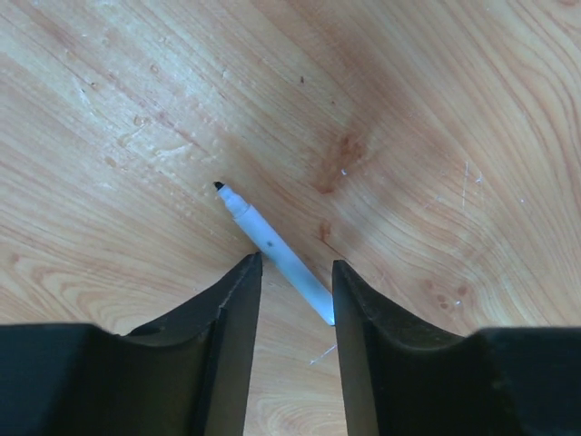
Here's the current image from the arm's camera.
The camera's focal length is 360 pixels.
By my estimate, the spot at [218, 371] is 75 mm from the camera.
The spot at [527, 240] has a depth from the camera of 165 mm.
The spot at [54, 34] appears at a camera distance of 111 mm.
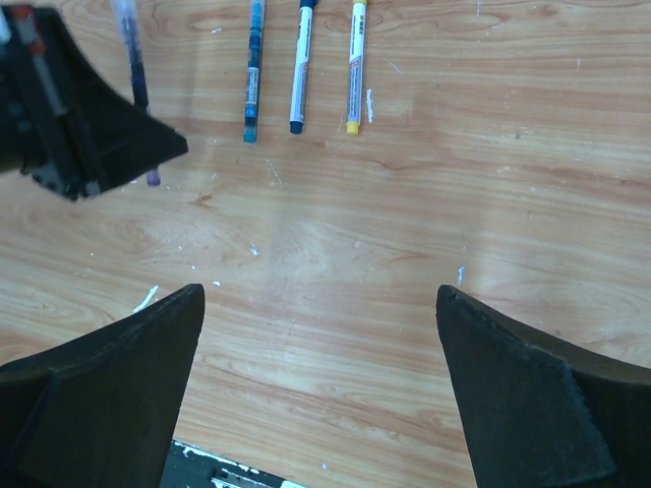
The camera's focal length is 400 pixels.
By my estimate, the spot at [433, 383] is 278 mm from the camera.
The spot at [336, 330] has a depth from the camera of 298 mm.
The spot at [87, 306] appears at a camera distance of 362 mm.
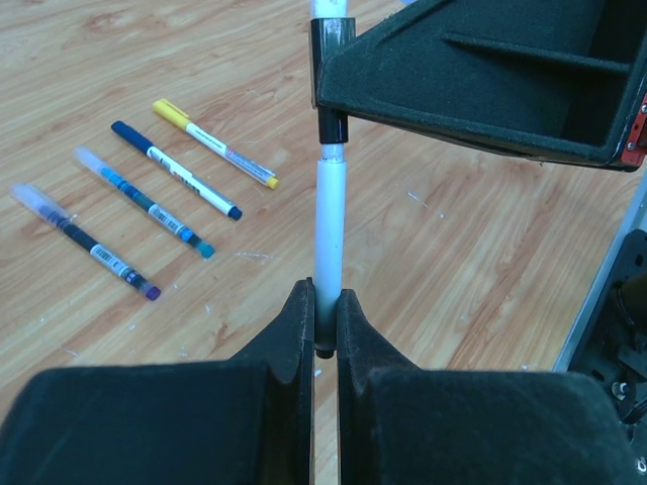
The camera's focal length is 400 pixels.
By my estimate, the spot at [63, 16] is 410 mm from the camera.
The spot at [183, 118] has a depth from the camera of 358 mm.
The spot at [334, 27] appears at a camera distance of 105 mm.
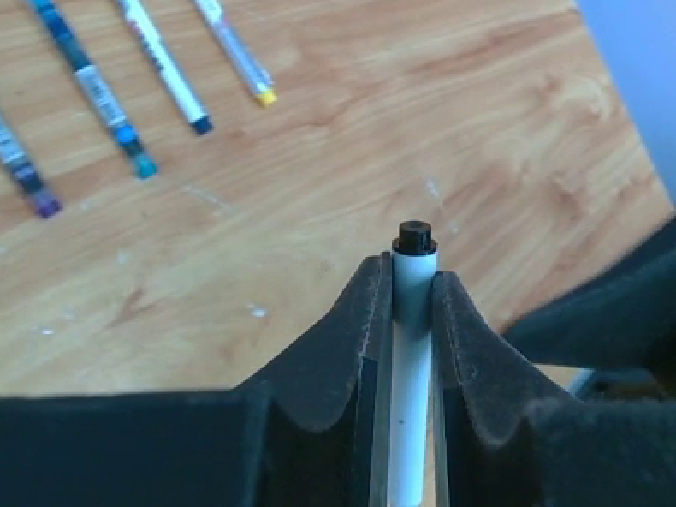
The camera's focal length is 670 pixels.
By my estimate, the spot at [666, 254] is 203 mm from the camera.
The spot at [41, 178] has a depth from the camera of 318 mm.
The spot at [254, 345] appears at a camera distance of 360 mm.
